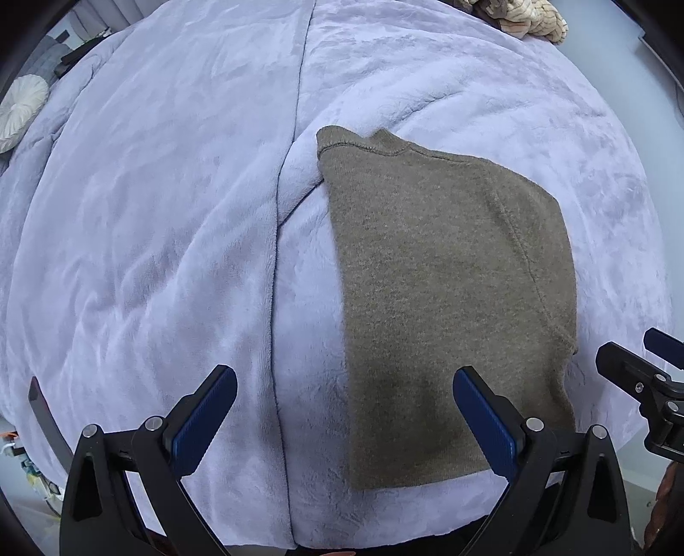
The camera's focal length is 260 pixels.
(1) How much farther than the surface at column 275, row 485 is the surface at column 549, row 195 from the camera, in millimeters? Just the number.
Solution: 38
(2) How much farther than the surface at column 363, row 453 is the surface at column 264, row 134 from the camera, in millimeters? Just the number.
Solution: 91
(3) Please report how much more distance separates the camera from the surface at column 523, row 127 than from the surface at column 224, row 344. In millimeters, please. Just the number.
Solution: 70
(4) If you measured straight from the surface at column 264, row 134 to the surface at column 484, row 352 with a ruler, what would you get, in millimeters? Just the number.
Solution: 315
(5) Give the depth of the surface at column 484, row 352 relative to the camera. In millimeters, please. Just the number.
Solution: 177
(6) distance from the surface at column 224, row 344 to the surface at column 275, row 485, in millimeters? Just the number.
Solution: 131
